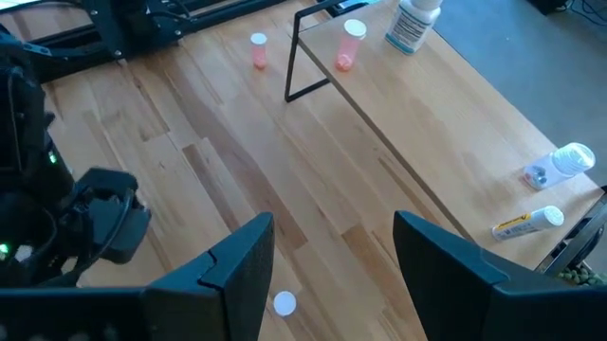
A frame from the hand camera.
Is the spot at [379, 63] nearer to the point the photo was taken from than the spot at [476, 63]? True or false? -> true
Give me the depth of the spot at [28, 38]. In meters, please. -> 0.53m
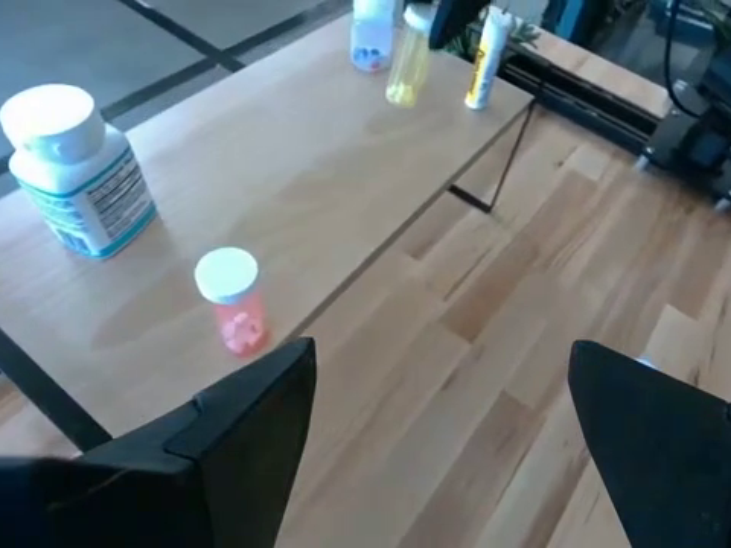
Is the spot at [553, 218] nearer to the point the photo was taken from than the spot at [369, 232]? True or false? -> false
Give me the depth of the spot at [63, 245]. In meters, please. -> 0.30m
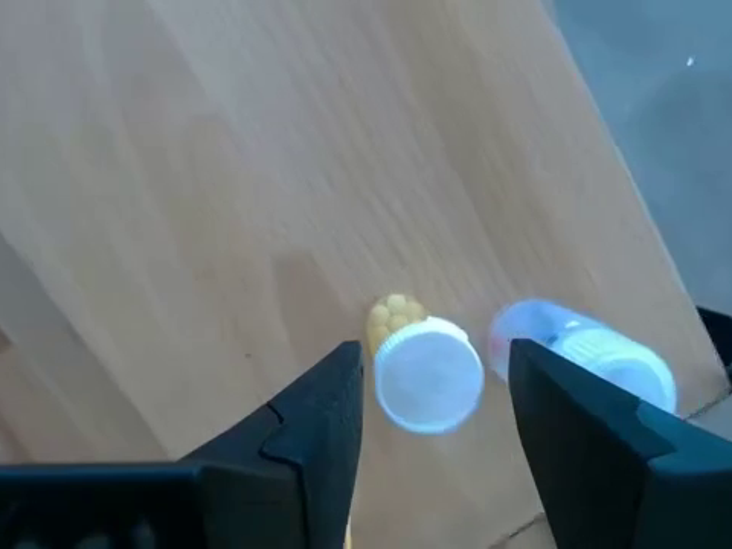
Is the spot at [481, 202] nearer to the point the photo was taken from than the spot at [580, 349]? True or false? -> false
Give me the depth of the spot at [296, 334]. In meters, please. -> 0.18m
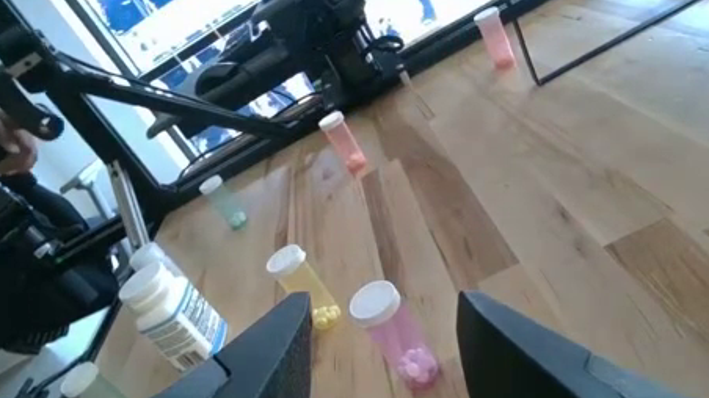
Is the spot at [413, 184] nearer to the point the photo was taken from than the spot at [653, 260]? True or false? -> false
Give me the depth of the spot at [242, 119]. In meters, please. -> 0.72m
